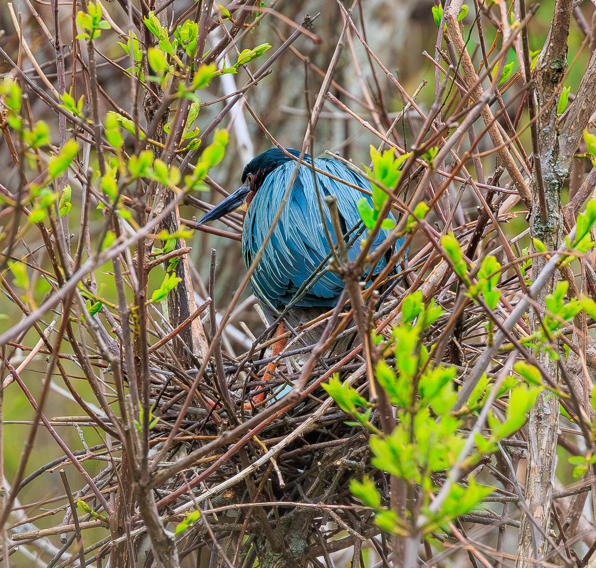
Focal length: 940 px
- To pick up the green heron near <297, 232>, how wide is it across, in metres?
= 0.144
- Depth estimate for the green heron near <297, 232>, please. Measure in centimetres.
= 69.6
